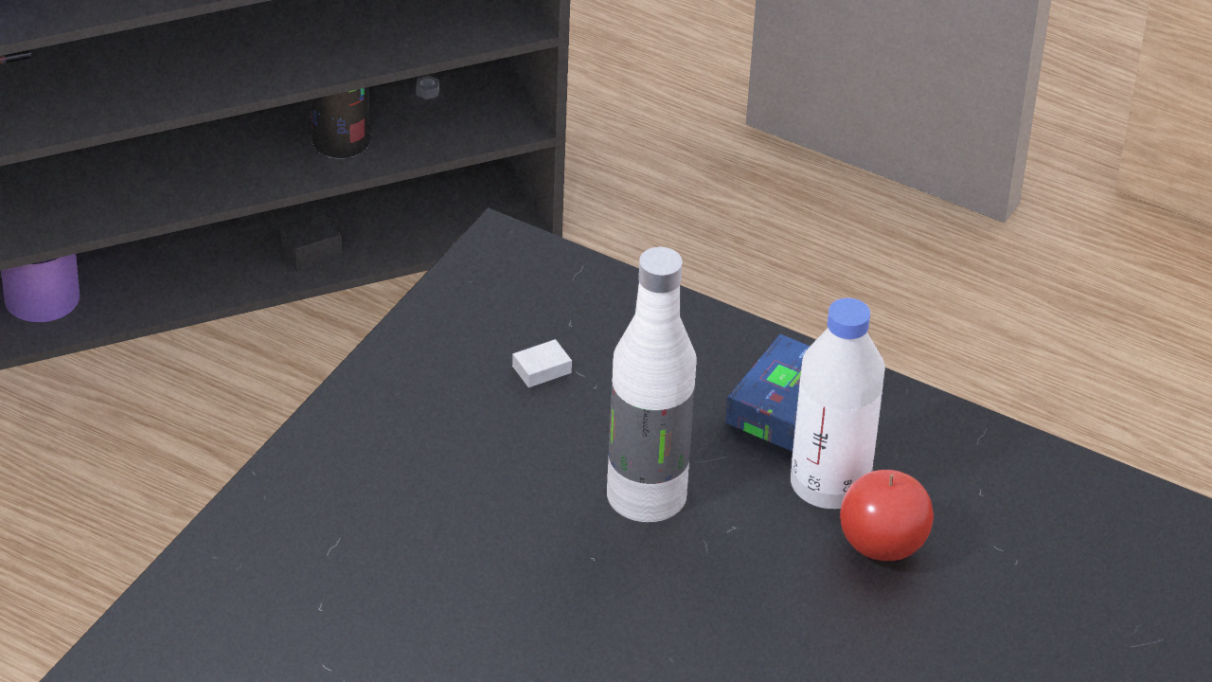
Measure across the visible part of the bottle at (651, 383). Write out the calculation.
True span ≈ 5.9 cm
Edge pixels: (611, 381), (694, 387)
Span in pixels = √((694 − 611)² + (387 − 381)²) = 83 px
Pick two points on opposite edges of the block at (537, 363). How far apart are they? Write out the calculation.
True span ≈ 4.1 cm
Edge pixels: (517, 371), (566, 354)
Span in pixels = √((566 − 517)² + (371 − 354)²) = 52 px
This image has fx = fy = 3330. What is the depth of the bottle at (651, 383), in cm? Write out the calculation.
Depth = focal length × true span / span in pixels = 3330 × 5.9 / 83 = 236.7 cm
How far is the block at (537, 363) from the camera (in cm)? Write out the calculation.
Depth = focal length × true span / span in pixels = 3330 × 4.1 / 52 = 262.6 cm
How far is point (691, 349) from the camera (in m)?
2.387
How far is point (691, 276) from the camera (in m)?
3.900
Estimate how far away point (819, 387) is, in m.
2.409
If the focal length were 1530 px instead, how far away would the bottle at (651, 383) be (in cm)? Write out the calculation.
Depth = focal length × true span / span in pixels = 1530 × 5.9 / 83 = 108.8 cm
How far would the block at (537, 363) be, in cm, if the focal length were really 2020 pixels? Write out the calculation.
Depth = focal length × true span / span in pixels = 2020 × 4.1 / 52 = 159.3 cm
